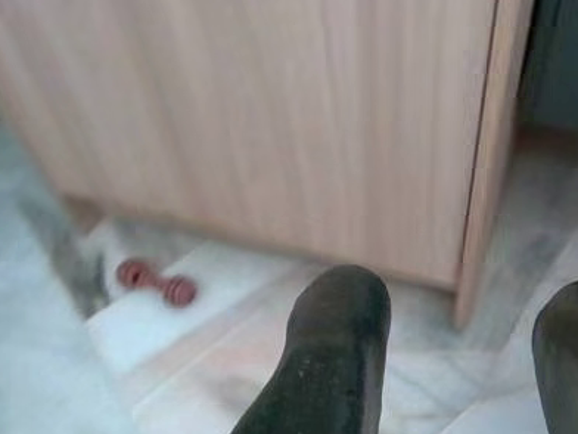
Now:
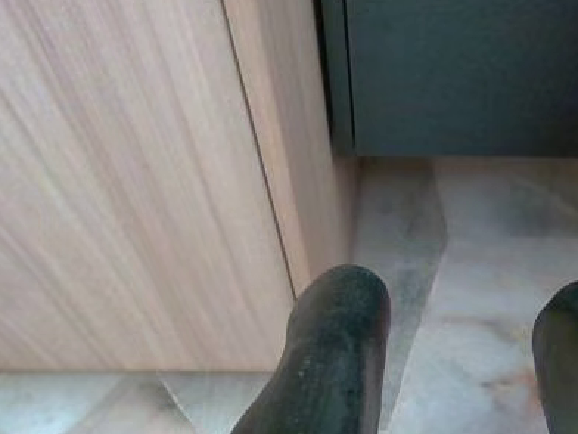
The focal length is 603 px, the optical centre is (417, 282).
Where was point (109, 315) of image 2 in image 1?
[322, 200]
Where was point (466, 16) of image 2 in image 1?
out of view
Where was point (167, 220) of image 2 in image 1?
[396, 131]
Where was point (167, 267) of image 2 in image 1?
[381, 169]
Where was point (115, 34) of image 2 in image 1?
out of view
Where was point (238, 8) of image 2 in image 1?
out of view
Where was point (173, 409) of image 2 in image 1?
hidden
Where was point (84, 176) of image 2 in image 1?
[353, 85]
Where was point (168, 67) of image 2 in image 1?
[444, 16]
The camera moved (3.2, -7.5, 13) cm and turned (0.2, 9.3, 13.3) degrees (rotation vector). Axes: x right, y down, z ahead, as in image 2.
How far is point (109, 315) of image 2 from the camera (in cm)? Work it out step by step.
In image 1: (322, 200)
Lens distortion: small
Without the rotation = (322, 200) rotated by (-0.2, -9.3, -13.3) degrees = (202, 235)
Disparity in x = 202 - 109 = 93 px
Pixels from centre = 202 - 417 = -215 px
Depth = (focal length * move right - pixels from centre * move ahead) / disparity = (603 * 3.2 - (-215) * 13) / 93 = (1929.6 - (-2795)) / 93 = 4724.6 / 93 = 50.8 cm
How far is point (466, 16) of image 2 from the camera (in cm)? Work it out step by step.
In image 1: out of view, so can't triangulate
Depth by eye ~ 46.7 cm
